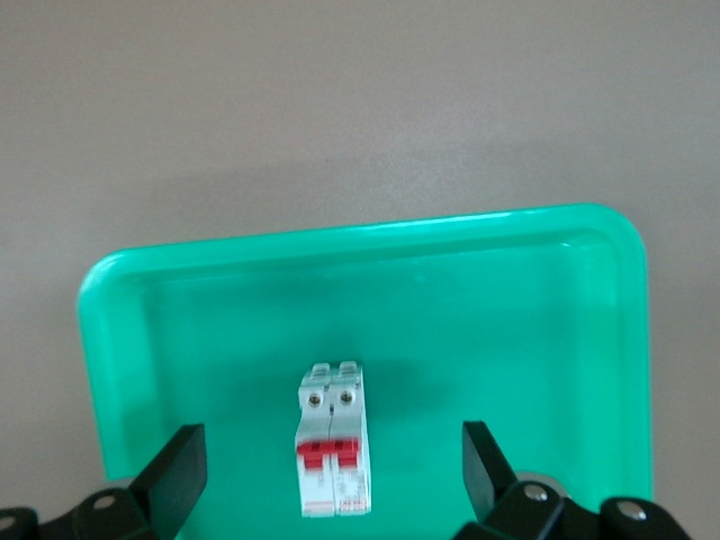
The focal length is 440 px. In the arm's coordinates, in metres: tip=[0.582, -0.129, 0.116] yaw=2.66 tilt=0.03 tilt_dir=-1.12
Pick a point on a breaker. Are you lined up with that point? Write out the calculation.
Breaker: at (331, 438)
Where the gripper would land: (348, 346)
Error right in the picture: about -0.007 m
Error up in the picture: about -0.032 m
Picture right, in the arm's axes = (cos(yaw), sin(yaw)) = (cos(2.66), sin(2.66)) = (-0.886, 0.463)
Picture up, in the arm's axes = (-sin(yaw), cos(yaw)) = (-0.463, -0.886)
Move = error right * picture right + error up * picture up = -0.007 * (-0.886, 0.463) + (-0.032) * (-0.463, -0.886) = (0.021, 0.025) m
New position = tip + move = (0.582, -0.129) + (0.021, 0.025) = (0.603, -0.104) m
Length of the move = sqrt(0.021^2 + 0.025^2) = 0.033 m
Lined up (within 0.02 m)? 0.033 >= 0.02, so no
